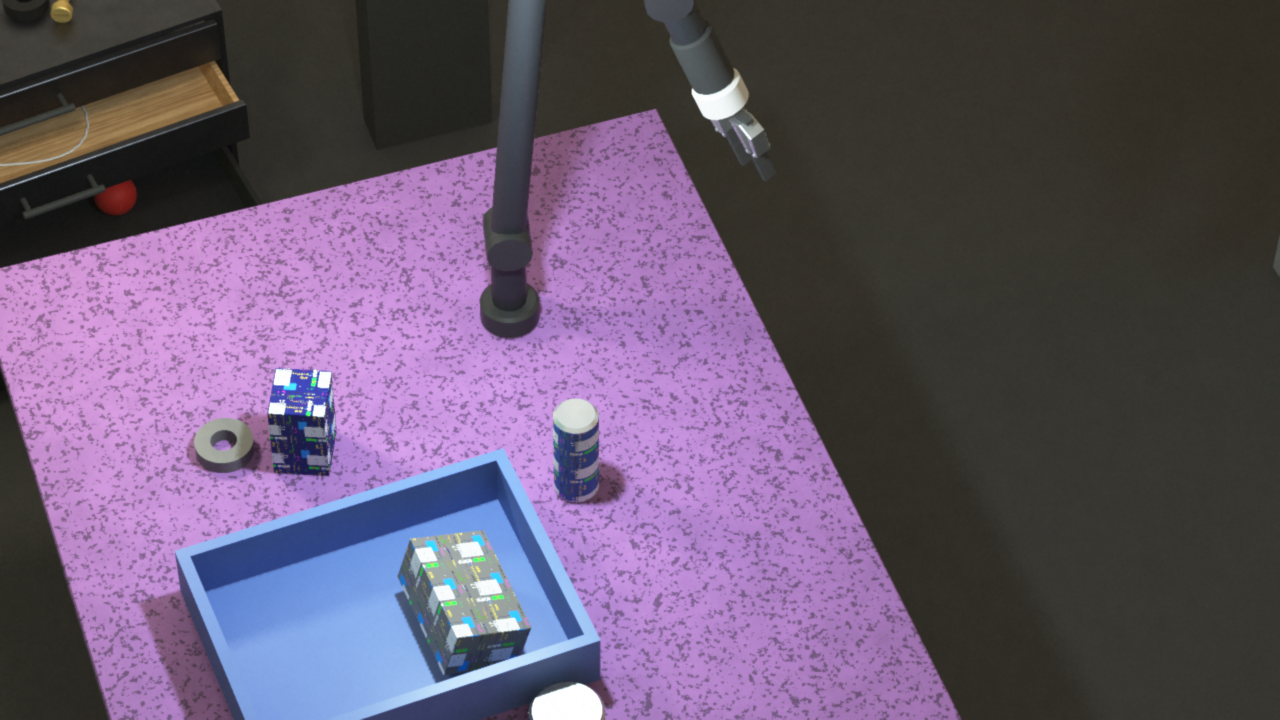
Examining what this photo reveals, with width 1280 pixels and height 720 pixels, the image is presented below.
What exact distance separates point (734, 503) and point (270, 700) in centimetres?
60.0

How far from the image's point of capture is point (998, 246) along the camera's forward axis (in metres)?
5.28

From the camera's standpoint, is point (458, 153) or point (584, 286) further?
point (458, 153)

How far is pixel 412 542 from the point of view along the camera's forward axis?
400.5 centimetres

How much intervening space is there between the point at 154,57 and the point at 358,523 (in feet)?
3.77

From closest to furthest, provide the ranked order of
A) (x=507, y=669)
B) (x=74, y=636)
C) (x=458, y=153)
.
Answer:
1. (x=507, y=669)
2. (x=74, y=636)
3. (x=458, y=153)

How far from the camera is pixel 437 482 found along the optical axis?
13.422 ft

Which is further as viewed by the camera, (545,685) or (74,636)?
(74,636)

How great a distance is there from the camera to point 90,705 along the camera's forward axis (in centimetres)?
471.9

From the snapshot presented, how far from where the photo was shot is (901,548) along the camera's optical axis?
4.90 metres

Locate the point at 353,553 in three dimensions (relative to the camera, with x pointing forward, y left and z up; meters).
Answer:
(4.104, 0.333, -0.225)

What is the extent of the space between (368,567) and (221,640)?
0.23m

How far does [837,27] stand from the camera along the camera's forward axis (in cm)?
559.1

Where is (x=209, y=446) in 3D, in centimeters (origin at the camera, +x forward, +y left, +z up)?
(418.8, 51.0, -10.2)

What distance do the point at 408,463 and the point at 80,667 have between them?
79.4 centimetres

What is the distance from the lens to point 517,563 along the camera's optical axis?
4.10 metres

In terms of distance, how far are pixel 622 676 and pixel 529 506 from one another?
0.23 meters

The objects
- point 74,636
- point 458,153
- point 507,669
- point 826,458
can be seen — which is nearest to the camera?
point 507,669

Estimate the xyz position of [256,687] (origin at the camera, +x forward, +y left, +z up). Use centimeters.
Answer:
(397.8, 43.1, -36.8)

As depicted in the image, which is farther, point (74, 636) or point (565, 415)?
point (74, 636)

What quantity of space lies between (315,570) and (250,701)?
0.25 meters

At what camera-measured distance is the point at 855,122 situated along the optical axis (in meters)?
5.45

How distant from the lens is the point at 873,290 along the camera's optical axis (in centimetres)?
522.2
